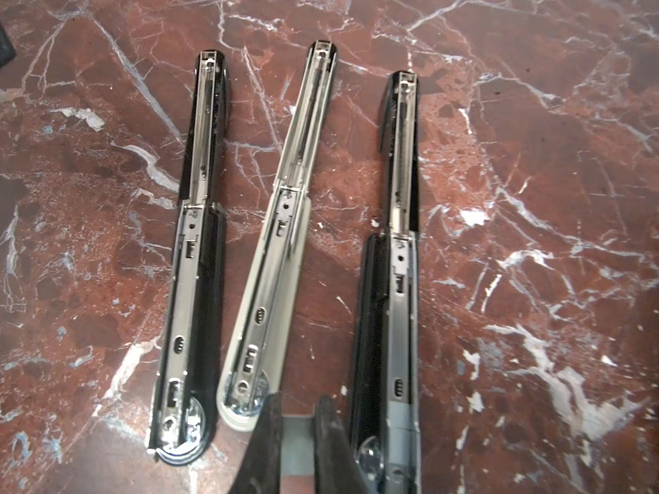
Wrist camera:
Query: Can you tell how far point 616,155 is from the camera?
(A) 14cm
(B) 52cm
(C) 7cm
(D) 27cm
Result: D
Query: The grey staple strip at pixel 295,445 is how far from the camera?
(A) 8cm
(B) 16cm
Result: A
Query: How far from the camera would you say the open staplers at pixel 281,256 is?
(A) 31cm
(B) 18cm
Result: B
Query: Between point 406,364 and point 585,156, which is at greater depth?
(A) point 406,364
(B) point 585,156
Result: B
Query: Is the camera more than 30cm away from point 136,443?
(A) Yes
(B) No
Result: B
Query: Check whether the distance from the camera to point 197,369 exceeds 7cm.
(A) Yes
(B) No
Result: A
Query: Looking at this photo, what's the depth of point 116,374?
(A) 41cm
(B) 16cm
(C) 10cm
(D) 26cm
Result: B
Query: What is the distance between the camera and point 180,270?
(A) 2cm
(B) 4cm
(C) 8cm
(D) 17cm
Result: D
